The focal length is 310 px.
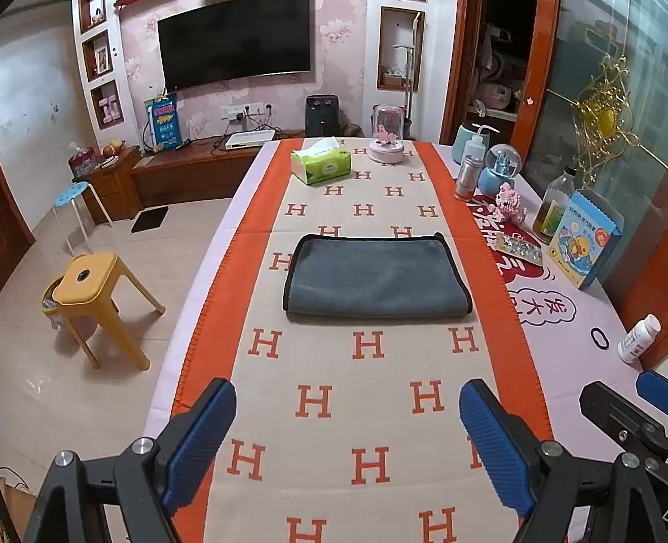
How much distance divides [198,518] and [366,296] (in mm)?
394

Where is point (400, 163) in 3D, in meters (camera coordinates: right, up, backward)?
(0.194, 0.325, -0.879)

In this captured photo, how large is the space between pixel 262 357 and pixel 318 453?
0.158 metres

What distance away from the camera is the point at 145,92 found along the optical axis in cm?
183.6

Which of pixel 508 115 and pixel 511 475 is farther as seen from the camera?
pixel 508 115

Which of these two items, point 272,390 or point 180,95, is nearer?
point 272,390

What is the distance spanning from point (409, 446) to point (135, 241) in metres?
2.195

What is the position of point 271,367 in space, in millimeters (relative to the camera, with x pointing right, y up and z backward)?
(-87, -131, -411)

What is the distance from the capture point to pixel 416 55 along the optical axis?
1.667 m

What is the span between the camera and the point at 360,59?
1.802 meters

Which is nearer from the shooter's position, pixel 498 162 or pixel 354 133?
pixel 498 162

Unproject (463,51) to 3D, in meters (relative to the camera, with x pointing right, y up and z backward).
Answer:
(0.663, 1.189, -1.244)

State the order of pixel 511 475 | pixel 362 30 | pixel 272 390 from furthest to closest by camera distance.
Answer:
1. pixel 362 30
2. pixel 272 390
3. pixel 511 475

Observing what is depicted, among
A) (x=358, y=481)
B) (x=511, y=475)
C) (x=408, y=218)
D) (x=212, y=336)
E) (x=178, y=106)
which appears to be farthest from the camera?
(x=178, y=106)

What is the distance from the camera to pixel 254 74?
6.008 feet

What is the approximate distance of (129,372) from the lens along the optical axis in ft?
3.877

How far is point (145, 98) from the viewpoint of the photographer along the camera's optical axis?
6.155 ft

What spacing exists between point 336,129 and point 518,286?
1743 mm

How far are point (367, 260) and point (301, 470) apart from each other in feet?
1.182

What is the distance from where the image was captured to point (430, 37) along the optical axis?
156.5cm

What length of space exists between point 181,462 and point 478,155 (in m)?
0.927

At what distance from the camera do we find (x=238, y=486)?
289 millimetres

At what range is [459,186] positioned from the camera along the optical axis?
0.720 metres
